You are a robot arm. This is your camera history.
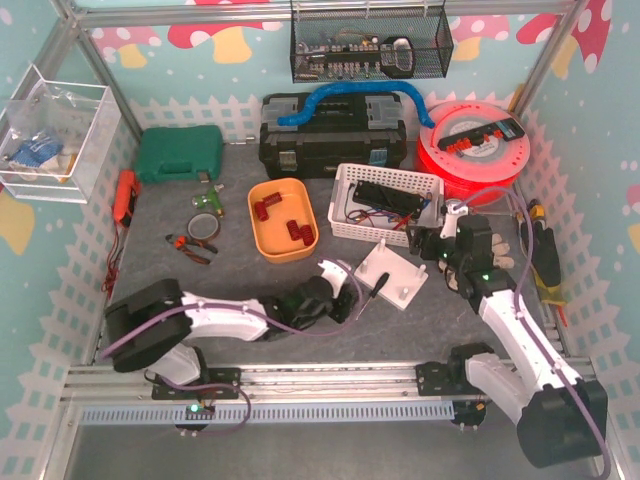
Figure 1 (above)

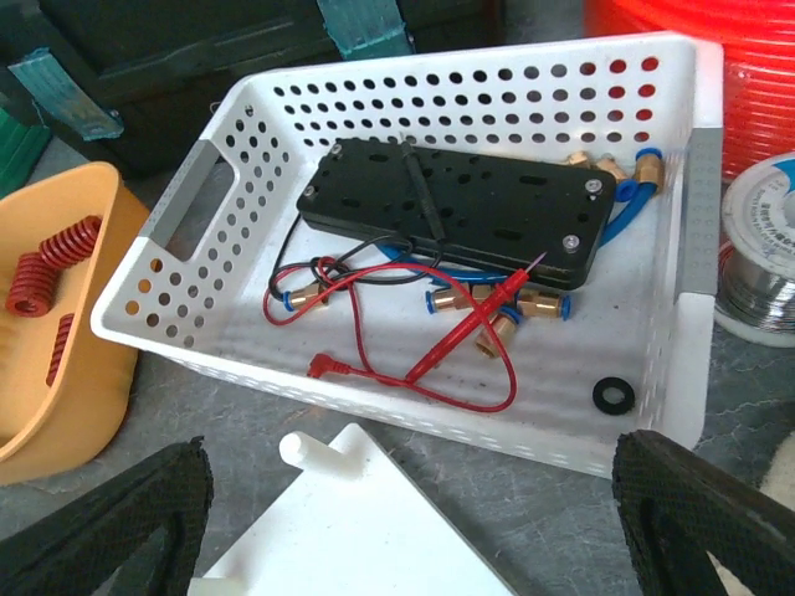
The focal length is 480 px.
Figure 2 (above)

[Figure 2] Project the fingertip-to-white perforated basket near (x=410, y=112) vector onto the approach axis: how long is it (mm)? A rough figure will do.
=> 267 millimeters.
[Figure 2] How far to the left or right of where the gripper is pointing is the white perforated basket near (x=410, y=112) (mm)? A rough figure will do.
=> 5 millimeters to the right.
